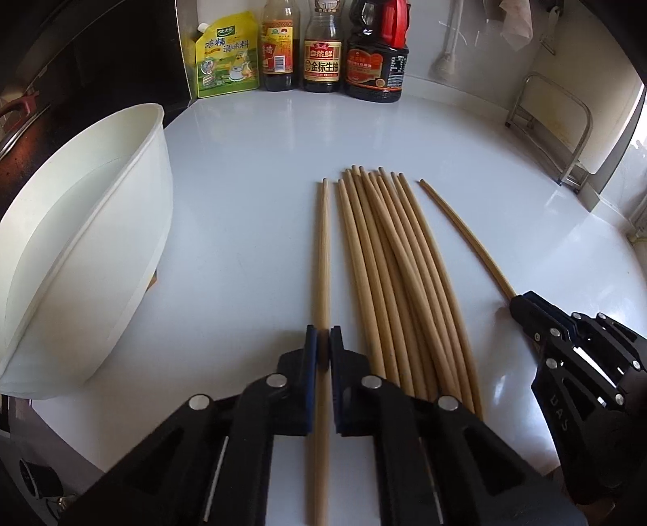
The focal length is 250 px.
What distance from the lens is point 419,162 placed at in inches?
8.93

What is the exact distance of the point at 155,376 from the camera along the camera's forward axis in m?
0.109

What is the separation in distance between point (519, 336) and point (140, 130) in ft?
1.222

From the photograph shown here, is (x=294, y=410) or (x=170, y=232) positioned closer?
(x=294, y=410)

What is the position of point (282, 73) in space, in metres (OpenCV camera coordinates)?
(-0.068, -0.331, 0.313)

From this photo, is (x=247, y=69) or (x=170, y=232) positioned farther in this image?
(x=247, y=69)

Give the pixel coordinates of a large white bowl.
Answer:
[81,242]

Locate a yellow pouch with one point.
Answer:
(227, 56)

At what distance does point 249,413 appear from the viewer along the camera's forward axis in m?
0.061

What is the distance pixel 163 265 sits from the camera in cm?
14.9

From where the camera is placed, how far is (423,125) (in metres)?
0.288

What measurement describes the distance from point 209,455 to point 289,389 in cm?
3.5

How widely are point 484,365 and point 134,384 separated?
0.212 meters

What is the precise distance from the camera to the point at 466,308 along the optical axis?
0.140 metres

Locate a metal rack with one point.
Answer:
[566, 134]

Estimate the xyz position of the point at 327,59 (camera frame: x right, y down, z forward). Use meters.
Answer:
(0.006, -0.334, 0.284)

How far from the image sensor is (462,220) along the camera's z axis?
0.184 m

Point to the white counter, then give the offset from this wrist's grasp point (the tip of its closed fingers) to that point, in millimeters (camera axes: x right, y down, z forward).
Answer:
[251,202], offset (-56, -89, 52)

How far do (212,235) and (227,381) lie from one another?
0.102 meters

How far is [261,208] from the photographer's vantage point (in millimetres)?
179
